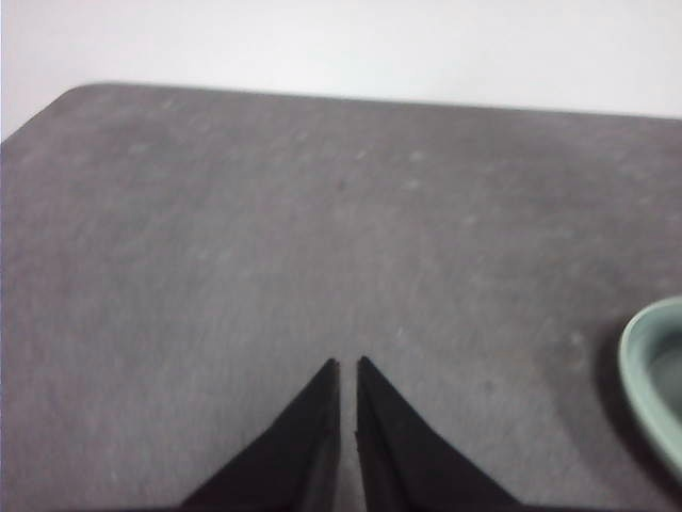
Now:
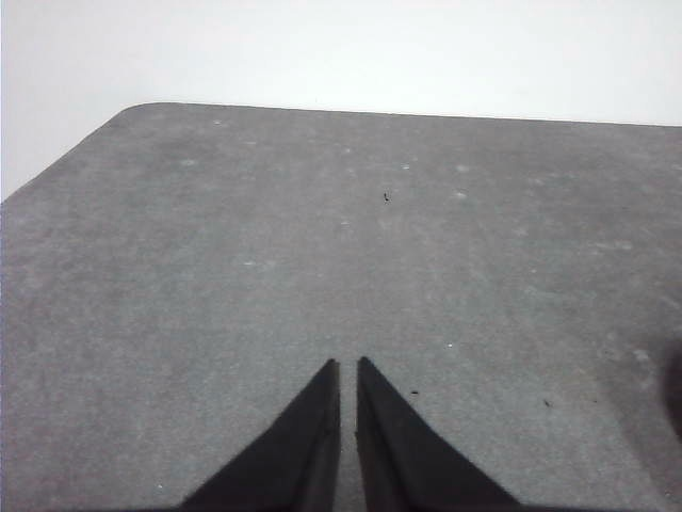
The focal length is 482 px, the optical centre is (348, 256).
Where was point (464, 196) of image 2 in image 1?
[417, 185]
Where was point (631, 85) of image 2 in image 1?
[577, 75]
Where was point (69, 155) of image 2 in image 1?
[12, 140]
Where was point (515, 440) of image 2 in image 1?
[458, 420]
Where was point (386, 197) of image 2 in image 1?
[342, 186]
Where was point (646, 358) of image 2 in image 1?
[580, 341]
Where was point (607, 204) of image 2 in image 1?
[551, 192]
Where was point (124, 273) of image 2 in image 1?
[72, 266]
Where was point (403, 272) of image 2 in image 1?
[357, 261]
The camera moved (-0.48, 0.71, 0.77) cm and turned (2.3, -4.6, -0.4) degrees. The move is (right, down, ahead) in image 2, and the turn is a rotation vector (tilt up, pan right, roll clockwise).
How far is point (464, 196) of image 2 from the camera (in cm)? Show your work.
In image 1: (417, 185)
Lens distortion: small
Without the rotation = (417, 185) rotated by (-2.3, 4.6, 0.4) degrees = (457, 204)
Disparity in y = 204 − 196 = 8 px, too small to triangulate
Estimated depth ≈ 48.9 cm
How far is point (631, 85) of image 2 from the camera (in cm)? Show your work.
In image 1: (577, 75)
Lens distortion: small
Without the rotation = (577, 75) rotated by (-2.3, 4.6, 0.4) degrees = (624, 91)
Disparity in x = 624 − 631 = -7 px, too small to triangulate
Estimated depth ≈ 69.2 cm
